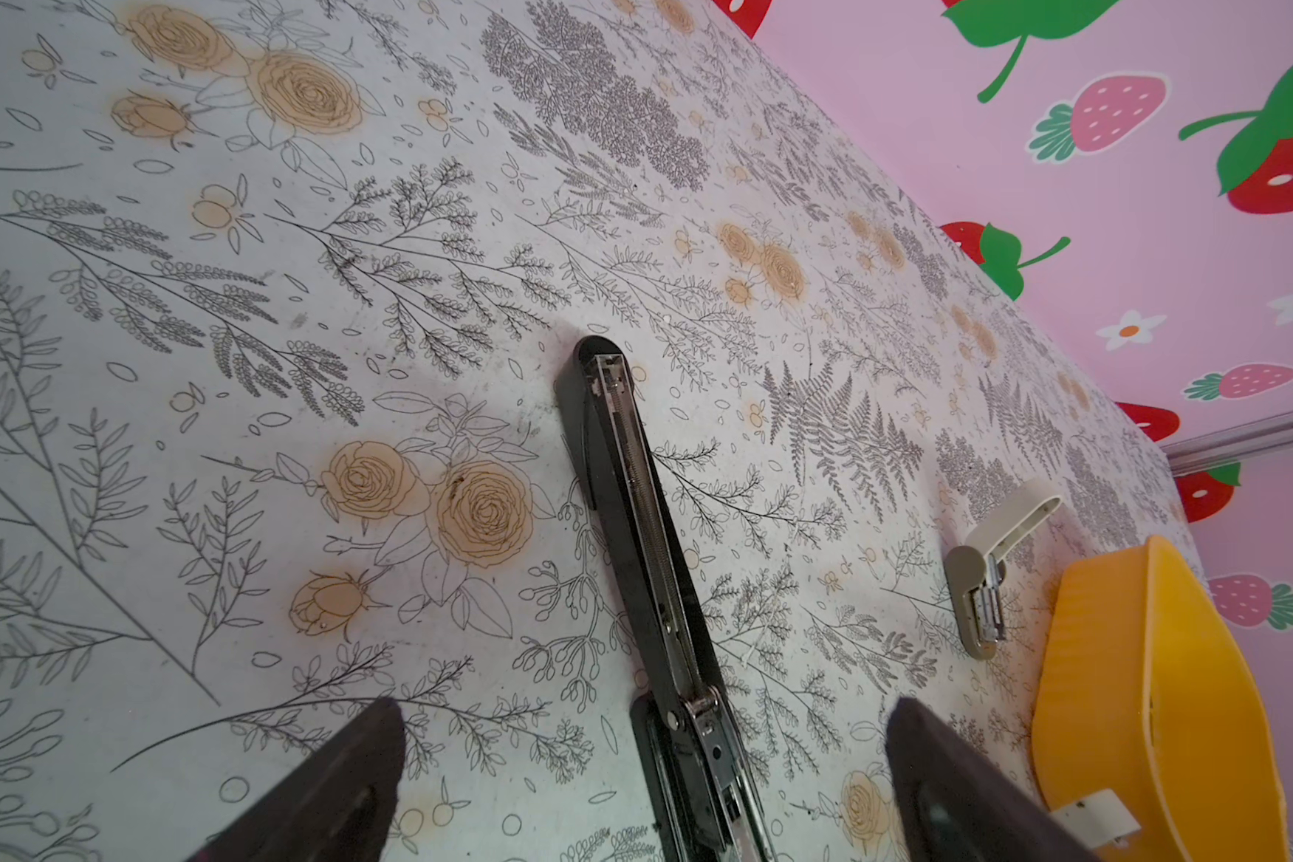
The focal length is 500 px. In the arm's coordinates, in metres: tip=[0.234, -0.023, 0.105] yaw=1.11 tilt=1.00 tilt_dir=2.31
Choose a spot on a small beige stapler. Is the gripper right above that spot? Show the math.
Small beige stapler: at (986, 582)
Where the gripper would land: (499, 710)
Error right in the picture ≈ 0.302 m
Error up in the picture ≈ 0.063 m
Picture right, in the arm's axes = (cos(yaw), sin(yaw)) = (cos(1.11), sin(1.11)) = (0.445, 0.896)
Picture up, in the arm's axes = (-sin(yaw), cos(yaw)) = (-0.896, 0.445)
Move = error right × picture right + error up × picture up = 0.302 × (0.445, 0.896) + 0.063 × (-0.896, 0.445) = (0.078, 0.299) m
New position = tip + move = (0.234, -0.023) + (0.078, 0.299) = (0.312, 0.276) m
Distance to move = √(0.078² + 0.299²) = 0.309 m
Lined up (within 0.02 m)? 0.309 ≥ 0.02, so no
